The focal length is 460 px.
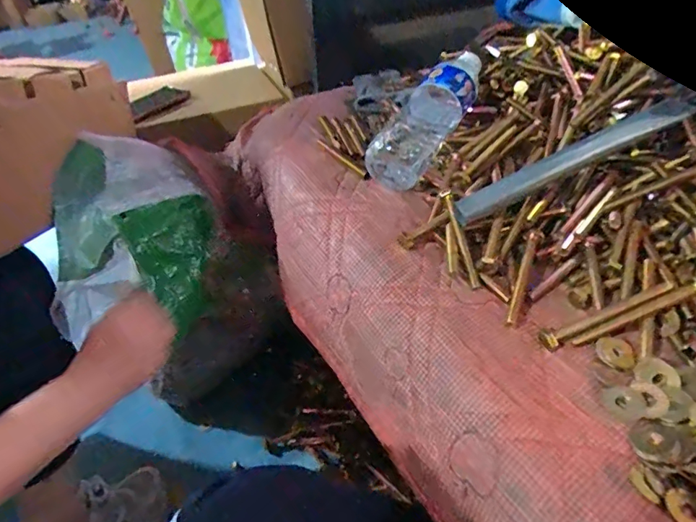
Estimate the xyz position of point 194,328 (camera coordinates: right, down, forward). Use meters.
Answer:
(-0.256, 0.113, 0.773)

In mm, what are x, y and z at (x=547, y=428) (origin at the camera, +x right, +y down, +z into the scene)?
(130, 109, 301)

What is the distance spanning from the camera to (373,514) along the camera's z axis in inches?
28.91

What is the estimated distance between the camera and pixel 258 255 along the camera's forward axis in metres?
0.744

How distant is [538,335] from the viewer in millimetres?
354

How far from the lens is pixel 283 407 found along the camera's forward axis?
2.688 feet

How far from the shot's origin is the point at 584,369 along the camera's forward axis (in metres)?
0.334

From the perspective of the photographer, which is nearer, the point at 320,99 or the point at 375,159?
the point at 375,159

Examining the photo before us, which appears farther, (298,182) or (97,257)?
(97,257)

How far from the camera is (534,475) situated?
11.18 inches

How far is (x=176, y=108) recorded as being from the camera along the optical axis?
0.856 metres

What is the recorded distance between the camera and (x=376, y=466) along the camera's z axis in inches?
29.30

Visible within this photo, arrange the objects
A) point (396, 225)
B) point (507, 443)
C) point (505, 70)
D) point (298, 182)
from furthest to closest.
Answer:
point (505, 70)
point (298, 182)
point (396, 225)
point (507, 443)

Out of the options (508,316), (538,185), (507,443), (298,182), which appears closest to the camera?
(507,443)

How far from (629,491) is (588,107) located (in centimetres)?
37.7

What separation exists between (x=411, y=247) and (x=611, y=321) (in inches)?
6.73

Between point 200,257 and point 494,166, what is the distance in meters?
0.392

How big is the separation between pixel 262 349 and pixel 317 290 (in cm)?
38.0

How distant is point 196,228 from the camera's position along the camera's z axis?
0.643 meters

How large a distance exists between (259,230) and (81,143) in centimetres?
25.6

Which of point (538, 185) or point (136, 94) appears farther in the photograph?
point (136, 94)

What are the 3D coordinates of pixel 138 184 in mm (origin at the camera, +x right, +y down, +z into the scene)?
(-286, -104, 633)

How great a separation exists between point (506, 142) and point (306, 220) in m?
0.232
